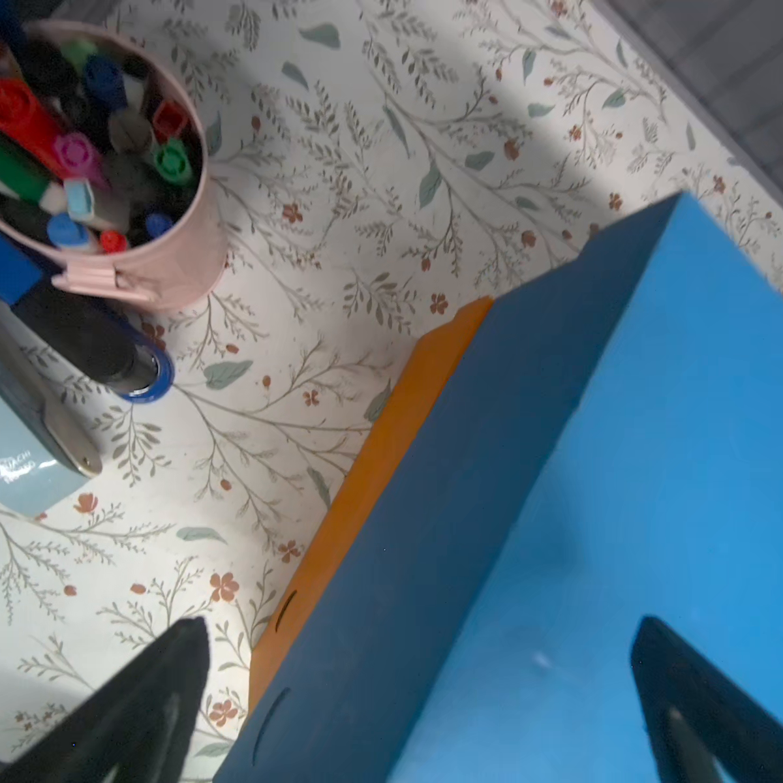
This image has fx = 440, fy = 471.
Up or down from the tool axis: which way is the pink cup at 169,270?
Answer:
up
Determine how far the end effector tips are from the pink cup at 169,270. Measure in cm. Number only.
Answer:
21.0
